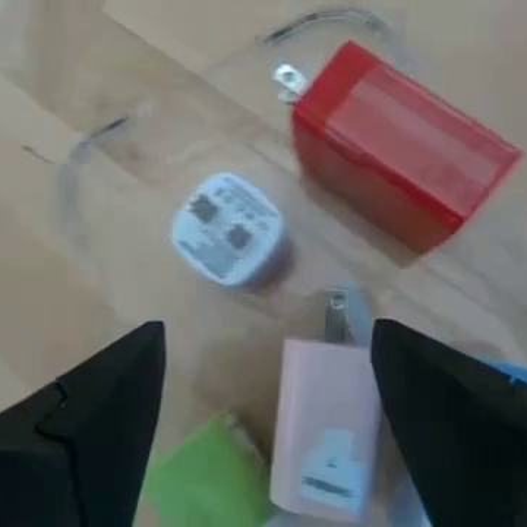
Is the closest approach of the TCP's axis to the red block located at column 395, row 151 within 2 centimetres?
Nope
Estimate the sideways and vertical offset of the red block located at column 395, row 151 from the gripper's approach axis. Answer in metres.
Move 0.03 metres right and 0.04 metres up.
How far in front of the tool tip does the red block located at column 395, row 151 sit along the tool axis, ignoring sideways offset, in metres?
I'd say 0.03 metres.
